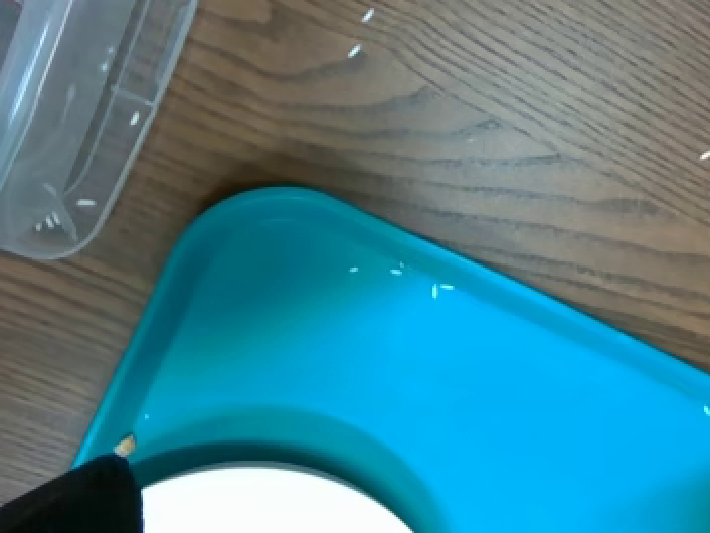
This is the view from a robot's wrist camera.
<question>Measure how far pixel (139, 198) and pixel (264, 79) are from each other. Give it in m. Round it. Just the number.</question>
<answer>0.07</answer>
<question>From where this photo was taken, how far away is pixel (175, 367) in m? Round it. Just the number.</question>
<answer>0.29</answer>
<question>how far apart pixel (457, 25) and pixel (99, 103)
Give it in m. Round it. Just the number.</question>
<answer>0.14</answer>
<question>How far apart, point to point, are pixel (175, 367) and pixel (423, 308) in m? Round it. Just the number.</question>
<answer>0.11</answer>
